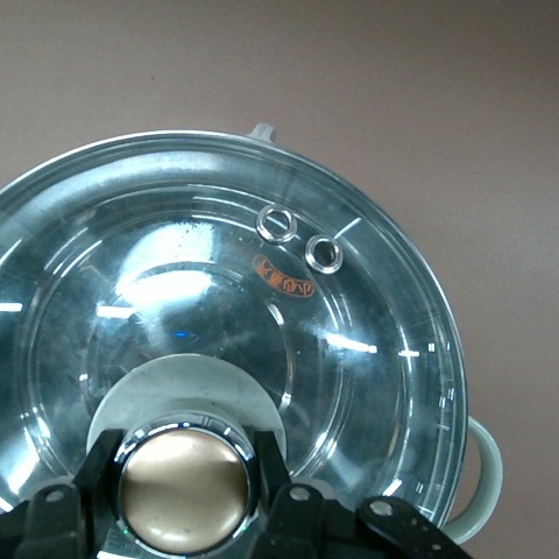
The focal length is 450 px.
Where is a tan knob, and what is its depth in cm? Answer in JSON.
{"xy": [184, 480], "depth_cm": 13.7}
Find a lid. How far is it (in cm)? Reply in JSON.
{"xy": [140, 249], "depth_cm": 20.3}
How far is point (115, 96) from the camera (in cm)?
31.4
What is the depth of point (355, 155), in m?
0.326
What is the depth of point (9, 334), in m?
0.206
